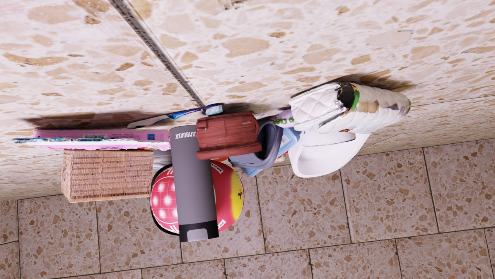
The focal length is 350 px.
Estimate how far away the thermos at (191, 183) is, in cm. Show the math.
Edge pixels: (188, 125), (199, 240)
True span across the line of sight ≈ 24.8 cm
Apparent span = √((199 - 188)² + (240 - 125)²) = 116 px
Distance from the camera = focal length · true span / apparent span = 350 · 24.8 / 116 = 74.8 cm
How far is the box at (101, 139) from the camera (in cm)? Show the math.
Edge pixels: (12, 139), (170, 140)
True span across the line of sight ≈ 27.0 cm
Apparent span = √((170 - 12)² + (140 - 139)²) = 158 px
Distance from the camera = focal length · true span / apparent span = 350 · 27.0 / 158 = 59.8 cm
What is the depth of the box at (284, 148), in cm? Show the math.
Edge pixels: (247, 175), (296, 130)
True span across the line of sight ≈ 16.2 cm
Apparent span = √((296 - 247)² + (175 - 130)²) = 67 px
Distance from the camera = focal length · true span / apparent span = 350 · 16.2 / 67 = 84.6 cm
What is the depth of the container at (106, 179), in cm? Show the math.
Edge pixels: (61, 175), (152, 175)
True span across the line of sight ≈ 21.7 cm
Apparent span = 152 - 61 = 91 px
Distance from the camera = focal length · true span / apparent span = 350 · 21.7 / 91 = 83.5 cm
